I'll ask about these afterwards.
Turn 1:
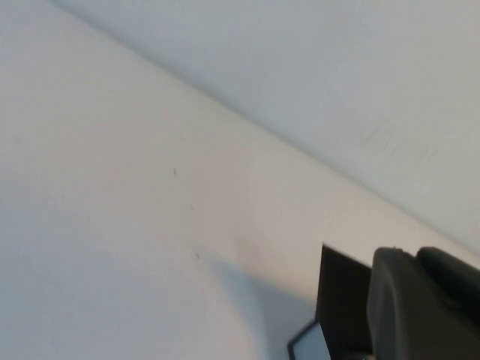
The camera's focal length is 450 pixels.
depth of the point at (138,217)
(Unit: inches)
13.8 inches.
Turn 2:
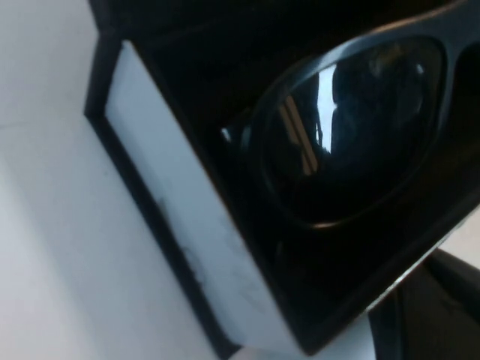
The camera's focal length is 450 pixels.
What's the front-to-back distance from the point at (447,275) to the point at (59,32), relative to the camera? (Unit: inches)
1.0 inches.
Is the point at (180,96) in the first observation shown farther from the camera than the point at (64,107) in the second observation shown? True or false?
True.
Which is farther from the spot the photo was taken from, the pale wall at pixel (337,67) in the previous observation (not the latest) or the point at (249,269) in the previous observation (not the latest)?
The pale wall at pixel (337,67) in the previous observation (not the latest).
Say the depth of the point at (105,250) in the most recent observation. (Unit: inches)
4.4 inches.
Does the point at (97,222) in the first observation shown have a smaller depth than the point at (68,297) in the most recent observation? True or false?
False.
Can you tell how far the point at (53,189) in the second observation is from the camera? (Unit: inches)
4.4 inches.
